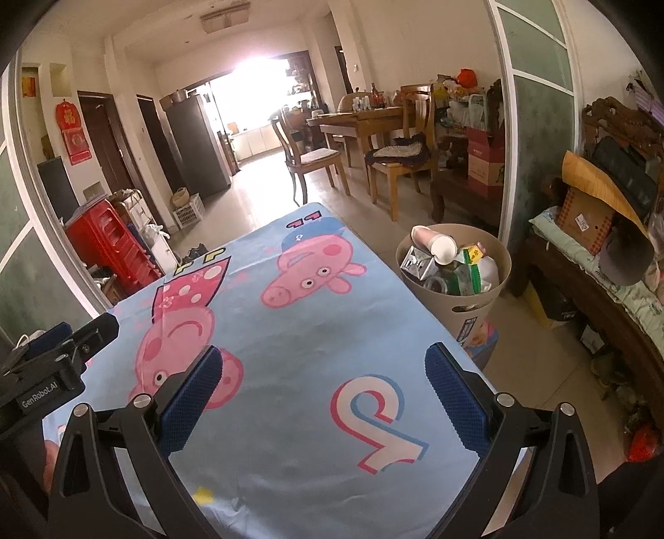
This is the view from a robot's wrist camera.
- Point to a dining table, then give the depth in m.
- [357, 121], 1.8 m
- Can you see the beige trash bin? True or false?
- True.
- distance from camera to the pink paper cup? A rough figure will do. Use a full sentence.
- The pink paper cup is at a depth of 0.4 m.
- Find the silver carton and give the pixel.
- [416, 263]
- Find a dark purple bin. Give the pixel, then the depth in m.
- I'd need a view that shows the dark purple bin, and this one doesn't.
